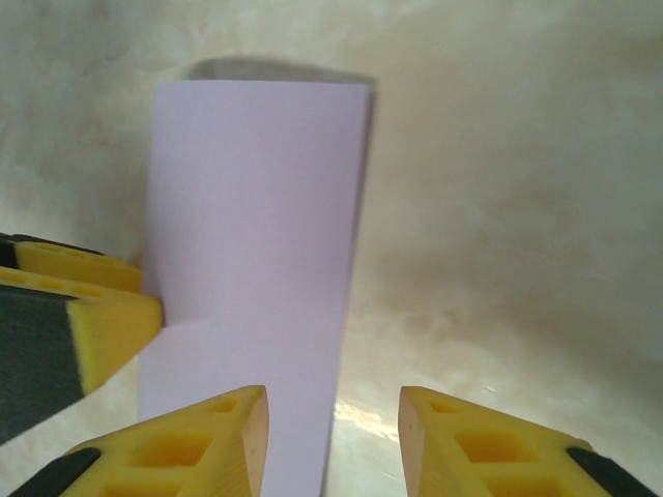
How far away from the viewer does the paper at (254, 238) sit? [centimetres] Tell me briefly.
The range from the camera to the paper at (254, 238) is 16.4 centimetres.
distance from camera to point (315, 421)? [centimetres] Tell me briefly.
The distance from the camera to point (315, 421) is 15.2 centimetres.
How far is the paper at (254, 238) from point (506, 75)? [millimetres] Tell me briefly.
The real-world distance between the paper at (254, 238) and point (506, 75) is approximately 104 millimetres.
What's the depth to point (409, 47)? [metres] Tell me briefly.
From the viewpoint of this photo, point (409, 47) is 0.125 metres away.
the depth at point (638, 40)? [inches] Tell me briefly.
Relative to the camera, point (638, 40) sits at a depth of 3.7 inches.
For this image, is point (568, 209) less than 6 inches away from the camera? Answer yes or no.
yes
